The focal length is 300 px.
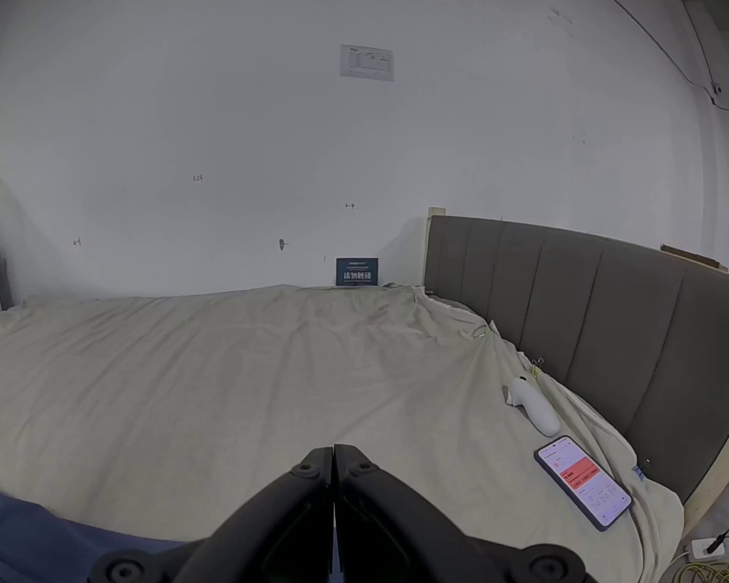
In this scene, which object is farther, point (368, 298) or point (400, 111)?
point (400, 111)

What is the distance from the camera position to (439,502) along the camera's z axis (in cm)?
28.4

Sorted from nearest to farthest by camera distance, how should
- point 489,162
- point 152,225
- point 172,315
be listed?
point 172,315, point 152,225, point 489,162

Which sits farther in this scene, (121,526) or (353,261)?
(353,261)

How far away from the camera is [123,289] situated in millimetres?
1021

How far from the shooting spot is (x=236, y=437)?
364 mm

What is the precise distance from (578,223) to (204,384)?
6.205ft

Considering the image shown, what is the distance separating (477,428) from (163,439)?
0.472 metres

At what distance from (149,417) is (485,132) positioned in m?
1.549

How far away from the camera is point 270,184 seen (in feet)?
3.542

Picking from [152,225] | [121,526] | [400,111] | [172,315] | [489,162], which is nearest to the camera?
[121,526]

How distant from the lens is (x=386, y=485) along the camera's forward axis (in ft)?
0.234

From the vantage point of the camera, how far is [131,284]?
1.026 m

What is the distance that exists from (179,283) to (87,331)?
1.604ft

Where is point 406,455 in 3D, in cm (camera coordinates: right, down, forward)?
(5.9, 21.6, 35.7)

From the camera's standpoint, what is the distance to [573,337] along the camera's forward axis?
1.507 ft

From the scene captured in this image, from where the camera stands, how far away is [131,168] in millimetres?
912

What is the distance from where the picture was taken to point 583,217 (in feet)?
4.693

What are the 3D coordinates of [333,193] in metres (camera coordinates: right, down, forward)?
(-0.116, -0.391, 1.143)

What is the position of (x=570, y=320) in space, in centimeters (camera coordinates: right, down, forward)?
(38.3, 4.5, 47.1)

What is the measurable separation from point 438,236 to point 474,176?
1.396 feet

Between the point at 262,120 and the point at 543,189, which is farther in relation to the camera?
the point at 543,189

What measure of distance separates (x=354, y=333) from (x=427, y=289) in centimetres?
50.8
